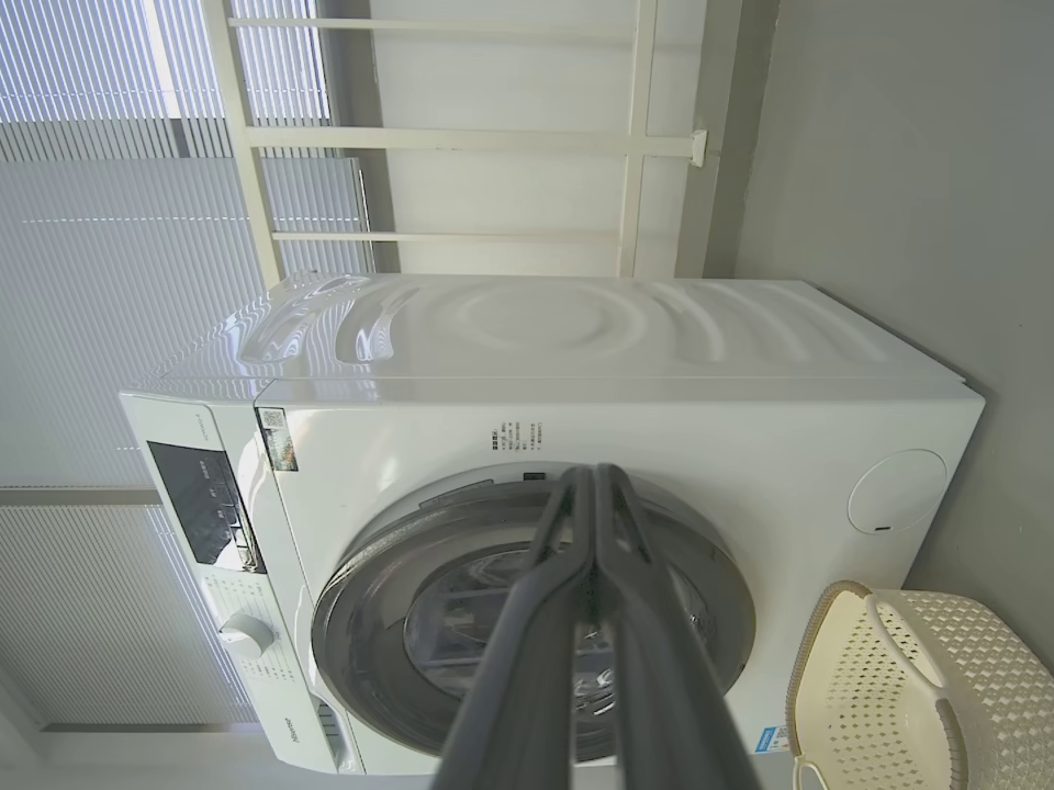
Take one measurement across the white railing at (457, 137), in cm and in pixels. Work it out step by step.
Real size ≈ 87.1 cm
Edge pixels: (232, 143), (704, 131)
Size in the image = √((704 - 232)² + (143 - 131)²) = 472 px
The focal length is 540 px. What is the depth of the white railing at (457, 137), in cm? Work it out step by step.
Depth = focal length × real size / size in the image = 540 × 87.1 / 472 = 99.6 cm
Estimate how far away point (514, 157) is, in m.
1.080
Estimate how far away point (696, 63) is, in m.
1.080
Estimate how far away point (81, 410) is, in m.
1.321
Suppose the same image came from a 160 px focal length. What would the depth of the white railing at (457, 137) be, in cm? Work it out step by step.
Depth = focal length × real size / size in the image = 160 × 87.1 / 472 = 29.5 cm
